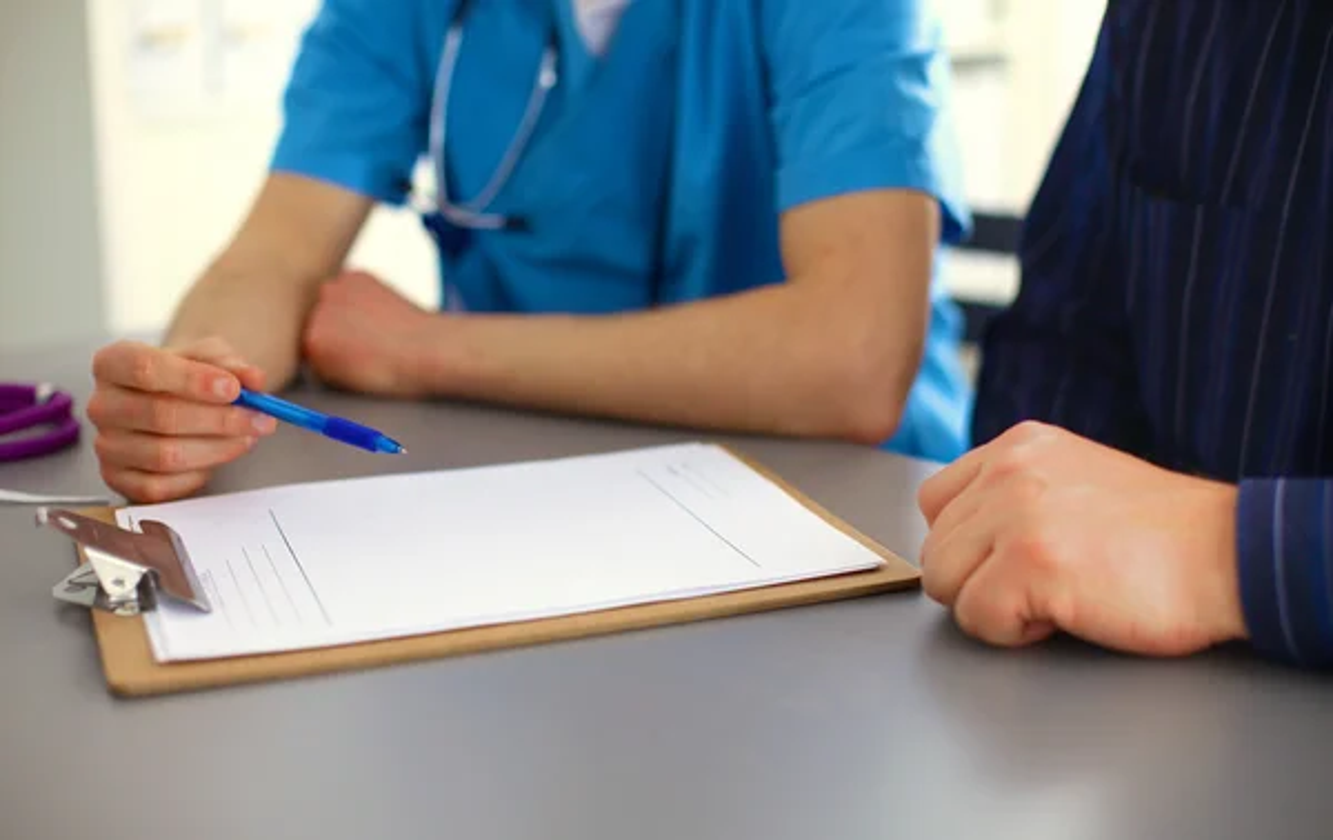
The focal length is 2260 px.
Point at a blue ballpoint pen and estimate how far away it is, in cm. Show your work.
Position in the image: (318, 423)
Edge pixels: (238, 396), (405, 450)
Span in pixels = √((405 − 238)² + (450 − 396)²) = 176 px
Actual span ≈ 7.3 cm
Distance from the camera = focal length × actual span / span in pixels = 2260 × 7.3 / 176 = 93.7 cm
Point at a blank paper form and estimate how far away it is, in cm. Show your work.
Position in the image: (485, 545)
Edge pixels: (145, 618), (872, 552)
Span in pixels = √((872 − 145)² + (618 − 552)²) = 730 px
Actual span ≈ 28.7 cm
Distance from the camera = focal length × actual span / span in pixels = 2260 × 28.7 / 730 = 88.9 cm
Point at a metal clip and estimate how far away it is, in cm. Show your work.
Position in the image: (125, 565)
Edge pixels: (38, 525), (203, 592)
Span in pixels = √((203 − 38)² + (592 − 525)²) = 178 px
Actual span ≈ 6.5 cm
Distance from the camera = focal length × actual span / span in pixels = 2260 × 6.5 / 178 = 82.5 cm
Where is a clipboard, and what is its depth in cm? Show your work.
Position in the image: (460, 643)
Edge pixels: (107, 670), (914, 570)
Span in pixels = √((914 − 107)² + (670 − 570)²) = 813 px
Actual span ≈ 28.6 cm
Distance from the camera = focal length × actual span / span in pixels = 2260 × 28.6 / 813 = 79.5 cm
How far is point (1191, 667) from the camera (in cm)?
78.9
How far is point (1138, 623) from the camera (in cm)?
78.6
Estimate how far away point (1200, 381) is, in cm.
106.1
